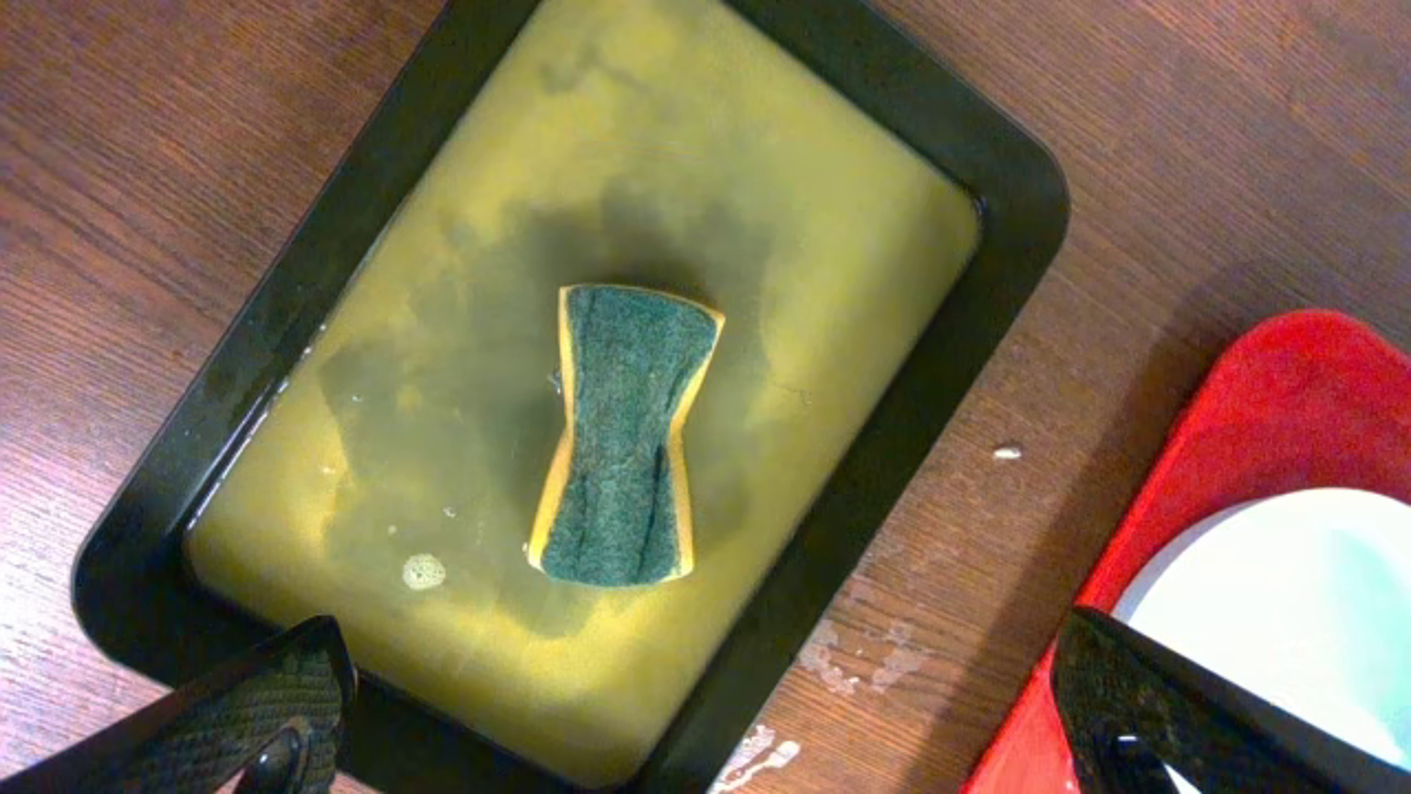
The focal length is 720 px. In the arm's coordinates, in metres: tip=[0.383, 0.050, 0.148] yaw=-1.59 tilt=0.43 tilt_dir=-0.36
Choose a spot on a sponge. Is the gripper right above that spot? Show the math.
Sponge: at (609, 541)
Going straight down, the gripper lands at: (640, 488)
Gap right in the image ≈ -0.009 m
Gap up in the image ≈ -0.016 m
Image right, in the arm's axes = (cos(yaw), sin(yaw)) = (cos(-1.59), sin(-1.59)) = (-0.019, -1.000)
Image up, in the arm's axes = (-sin(yaw), cos(yaw)) = (1.000, -0.019)
Move = gap right × image right + gap up × image up = -0.009 × (-0.019, -1.000) + (-0.016) × (1.000, -0.019) = (-0.016, 0.009) m
New position = tip + move = (0.383, 0.050) + (-0.016, 0.009) = (0.367, 0.059) m
Distance to move = √((-0.016)² + 0.009²) = 0.018 m
Lined up (within 0.02 m)? 0.018 < 0.02, so yes
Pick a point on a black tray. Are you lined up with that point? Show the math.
Black tray: at (159, 625)
Going straight down, the gripper lands at: (640, 488)
Gap right in the image ≈ -0.138 m
Gap up in the image ≈ -0.039 m
Image right, in the arm's axes = (cos(yaw), sin(yaw)) = (cos(-1.59), sin(-1.59)) = (-0.019, -1.000)
Image up, in the arm's axes = (-sin(yaw), cos(yaw)) = (1.000, -0.019)
Move = gap right × image right + gap up × image up = -0.138 × (-0.019, -1.000) + (-0.039) × (1.000, -0.019) = (-0.036, 0.139) m
New position = tip + move = (0.383, 0.050) + (-0.036, 0.139) = (0.347, 0.189) m
Distance to move = √((-0.036)² + 0.139²) = 0.144 m
Lined up (within 0.02 m)? 0.144 ≥ 0.02, so no
